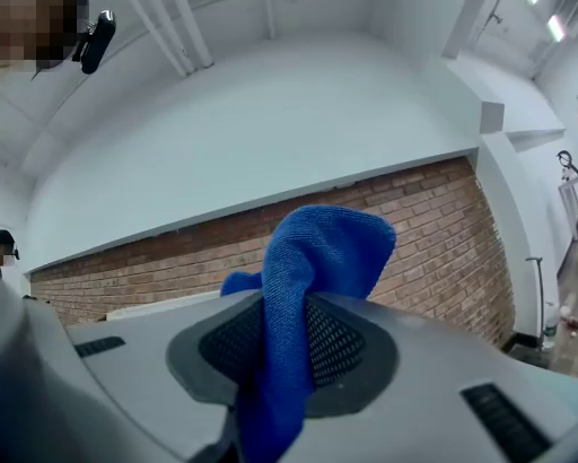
Of the cloth near <323, 247> and the point at <256, 77>, the shallower in depth is the cloth near <323, 247>.
Measured in 3D, the distance from the point at <412, 127> to the cloth near <323, 247> is 1.10 m.
The estimated depth of the point at <412, 127> from the camera is 0.74 m.
The distance from the point at <435, 239> to the point at <280, 192> is 0.84 m.
